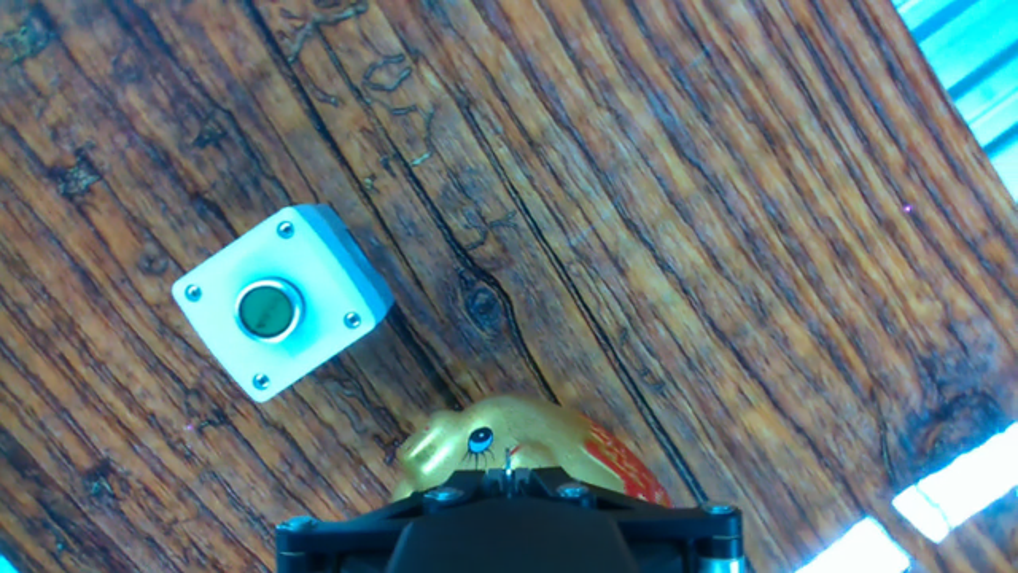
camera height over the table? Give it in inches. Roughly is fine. The camera is at 16in.
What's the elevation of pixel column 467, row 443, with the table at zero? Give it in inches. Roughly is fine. It's 3in up.
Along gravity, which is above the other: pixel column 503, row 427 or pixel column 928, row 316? Pixel column 503, row 427 is higher.
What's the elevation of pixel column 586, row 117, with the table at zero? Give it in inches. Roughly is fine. It's 0in up.
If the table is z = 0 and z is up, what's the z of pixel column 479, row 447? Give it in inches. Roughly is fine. It's 3in up.
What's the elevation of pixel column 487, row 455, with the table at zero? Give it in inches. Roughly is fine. It's 3in up.
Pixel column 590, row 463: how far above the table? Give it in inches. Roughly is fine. It's 4in up.
